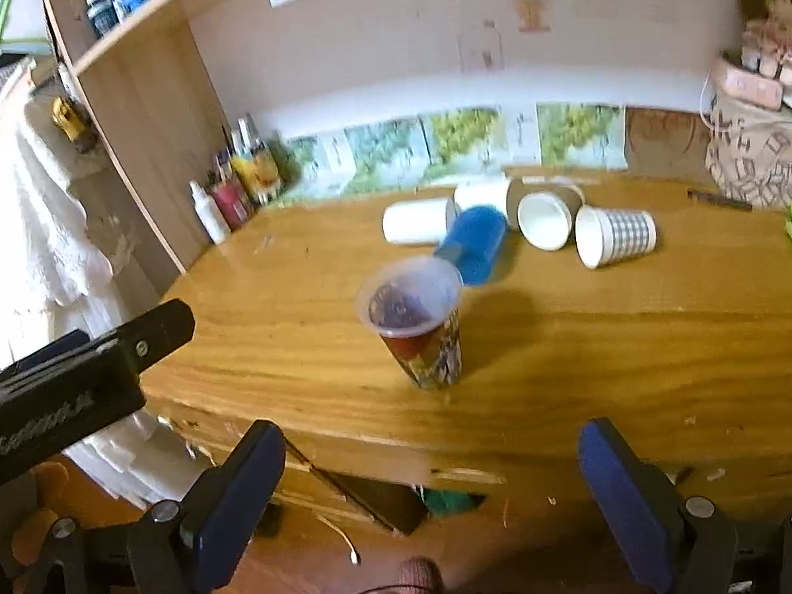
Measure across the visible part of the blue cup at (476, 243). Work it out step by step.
True size ≈ 6.9 cm
Opposite edges: (449, 227), (499, 257)
Size in the image = √((499 − 449)² + (257 − 227)²) = 58 px
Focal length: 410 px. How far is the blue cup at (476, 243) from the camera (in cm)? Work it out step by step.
Distance = focal length × true size ÷ size in the image = 410 × 6.9 ÷ 58 = 48.8 cm
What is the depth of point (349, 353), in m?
0.46
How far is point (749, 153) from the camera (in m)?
0.43
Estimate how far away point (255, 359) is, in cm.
47.7
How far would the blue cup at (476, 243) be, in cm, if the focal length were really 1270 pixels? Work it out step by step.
Distance = focal length × true size ÷ size in the image = 1270 × 6.9 ÷ 58 = 151.1 cm
